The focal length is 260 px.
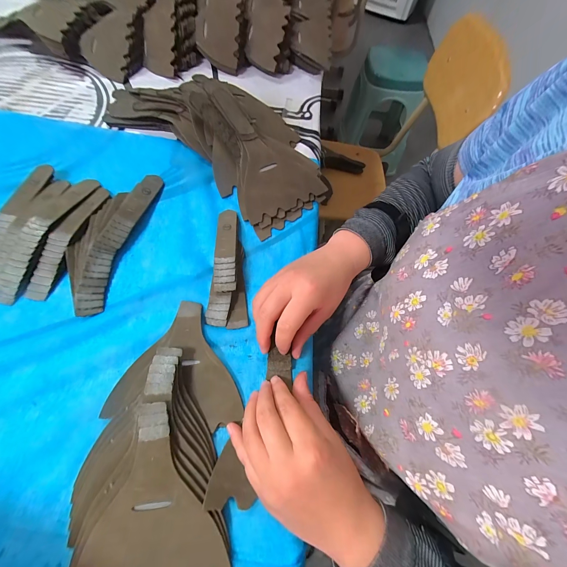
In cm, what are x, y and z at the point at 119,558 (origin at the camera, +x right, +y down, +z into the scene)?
(-13.2, 22.1, 20.5)

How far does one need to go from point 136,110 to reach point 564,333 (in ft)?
1.889

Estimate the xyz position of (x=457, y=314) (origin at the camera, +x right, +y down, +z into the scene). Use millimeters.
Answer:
(133, 24, 195)

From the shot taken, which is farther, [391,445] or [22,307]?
[22,307]

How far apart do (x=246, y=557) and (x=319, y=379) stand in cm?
19.3

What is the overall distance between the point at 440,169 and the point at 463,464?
1.070 ft

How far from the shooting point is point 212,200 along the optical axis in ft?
1.216

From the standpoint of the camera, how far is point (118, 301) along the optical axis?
11.77 inches

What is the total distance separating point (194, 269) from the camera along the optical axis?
0.320 metres

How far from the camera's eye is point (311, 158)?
16.50 inches

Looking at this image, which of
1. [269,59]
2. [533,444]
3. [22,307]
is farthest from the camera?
[269,59]

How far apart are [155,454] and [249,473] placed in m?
0.083

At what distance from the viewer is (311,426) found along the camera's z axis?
21.1 cm

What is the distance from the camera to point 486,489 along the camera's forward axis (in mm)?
163

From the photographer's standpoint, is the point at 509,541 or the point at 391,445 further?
the point at 391,445

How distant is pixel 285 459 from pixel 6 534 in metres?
0.246

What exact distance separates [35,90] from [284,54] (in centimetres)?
46.1

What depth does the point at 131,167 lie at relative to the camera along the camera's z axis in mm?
384

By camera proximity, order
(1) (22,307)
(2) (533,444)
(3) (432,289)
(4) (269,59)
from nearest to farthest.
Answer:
(2) (533,444)
(3) (432,289)
(1) (22,307)
(4) (269,59)

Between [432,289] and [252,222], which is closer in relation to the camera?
[432,289]

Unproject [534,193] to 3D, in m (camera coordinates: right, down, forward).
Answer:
(0.171, -0.061, 0.174)

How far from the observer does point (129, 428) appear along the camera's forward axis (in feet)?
0.765

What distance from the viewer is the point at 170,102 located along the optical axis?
40.3cm
